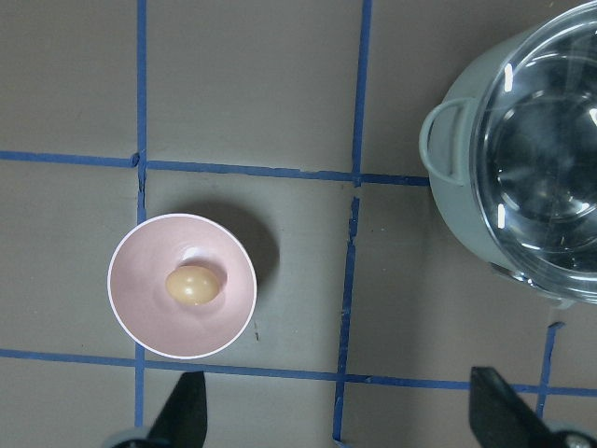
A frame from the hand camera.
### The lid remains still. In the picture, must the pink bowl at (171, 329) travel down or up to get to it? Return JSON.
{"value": "up"}

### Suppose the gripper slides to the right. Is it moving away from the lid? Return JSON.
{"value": false}

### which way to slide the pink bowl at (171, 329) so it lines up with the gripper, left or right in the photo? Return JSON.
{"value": "right"}

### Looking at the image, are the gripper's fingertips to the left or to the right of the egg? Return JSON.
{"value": "right"}

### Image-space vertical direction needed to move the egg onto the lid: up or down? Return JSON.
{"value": "up"}

